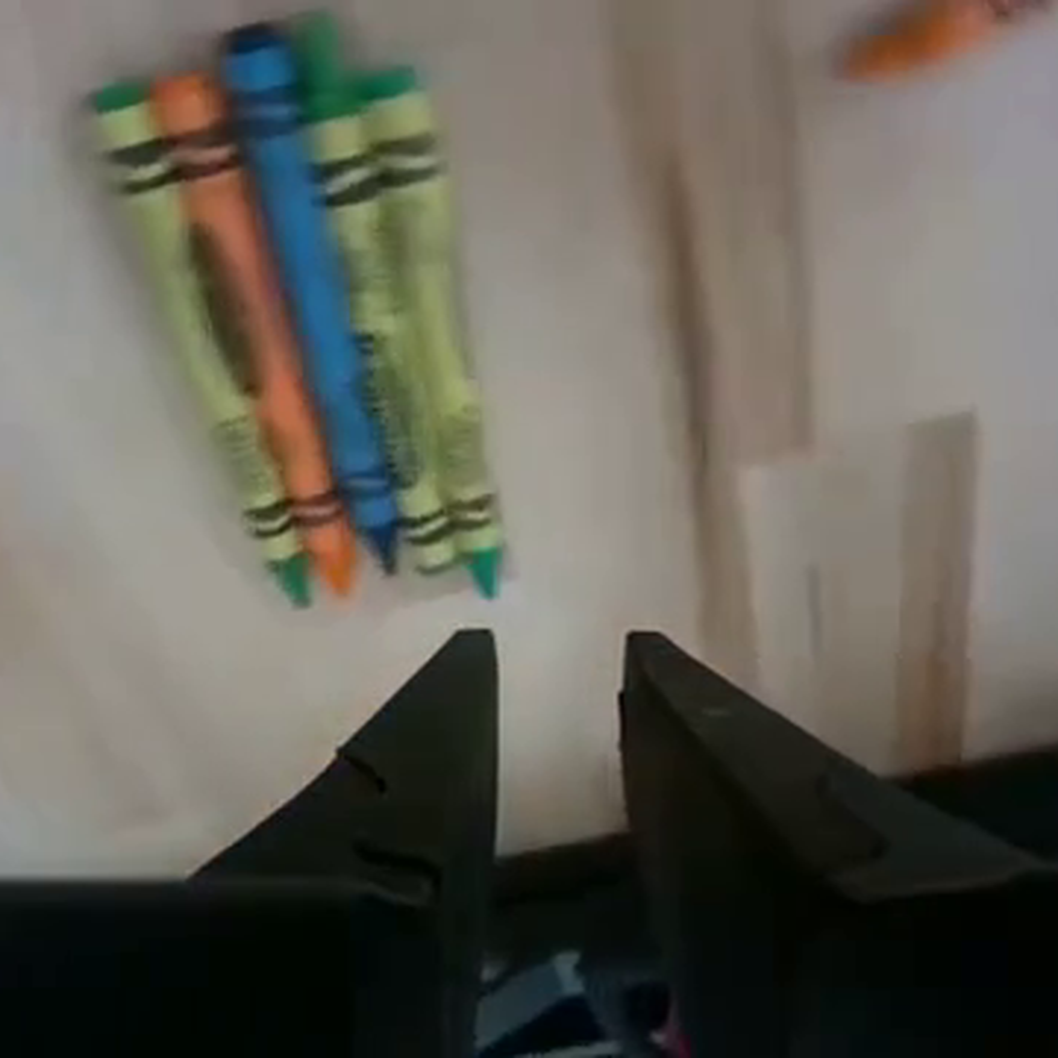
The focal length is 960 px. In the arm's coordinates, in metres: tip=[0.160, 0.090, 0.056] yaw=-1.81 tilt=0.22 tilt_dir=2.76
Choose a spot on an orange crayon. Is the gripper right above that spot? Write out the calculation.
Orange crayon: pixel (186, 98)
Going straight down, the gripper lands at: (559, 415)
Error right in the picture ≈ -0.054 m
Error up in the picture ≈ 0.052 m
Picture right, in the arm's axes = (cos(yaw), sin(yaw)) = (cos(-1.81), sin(-1.81)) = (-0.237, -0.972)
Picture up, in the arm's axes = (-sin(yaw), cos(yaw)) = (0.972, -0.237)
Move = error right * picture right + error up * picture up = -0.054 * (-0.237, -0.972) + 0.052 * (0.972, -0.237) = (0.063, 0.040) m
Target = tip + move = (0.160, 0.090) + (0.063, 0.040) = (0.223, 0.130) m
Distance to move = sqrt(0.063^2 + 0.040^2) = 0.075 m
Lined up (within 0.02 m)? 0.075 >= 0.02, so no
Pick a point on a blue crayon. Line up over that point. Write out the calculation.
Blue crayon: pixel (260, 69)
Going straight down, the gripper lands at: (559, 415)
Error right in the picture ≈ -0.042 m
Error up in the picture ≈ 0.056 m
Picture right, in the arm's axes = (cos(yaw), sin(yaw)) = (cos(-1.81), sin(-1.81)) = (-0.237, -0.972)
Picture up, in the arm's axes = (-sin(yaw), cos(yaw)) = (0.972, -0.237)
Move = error right * picture right + error up * picture up = -0.042 * (-0.237, -0.972) + 0.056 * (0.972, -0.237) = (0.064, 0.028) m
Target = tip + move = (0.160, 0.090) + (0.064, 0.028) = (0.224, 0.118) m
Distance to move = sqrt(0.064^2 + 0.028^2) = 0.070 m
Lined up already (within 0.02 m)? 0.070 >= 0.02, so no
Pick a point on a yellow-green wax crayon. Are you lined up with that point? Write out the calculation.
Yellow-green wax crayon: pixel (330, 104)
Going straight down, the gripper lands at: (559, 415)
Error right in the picture ≈ -0.034 m
Error up in the picture ≈ 0.051 m
Picture right, in the arm's axes = (cos(yaw), sin(yaw)) = (cos(-1.81), sin(-1.81)) = (-0.237, -0.972)
Picture up, in the arm's axes = (-sin(yaw), cos(yaw)) = (0.972, -0.237)
Move = error right * picture right + error up * picture up = -0.034 * (-0.237, -0.972) + 0.051 * (0.972, -0.237) = (0.058, 0.021) m
Target = tip + move = (0.160, 0.090) + (0.058, 0.021) = (0.218, 0.111) m
Distance to move = sqrt(0.058^2 + 0.021^2) = 0.062 m
Lined up (within 0.02 m)? 0.062 >= 0.02, so no
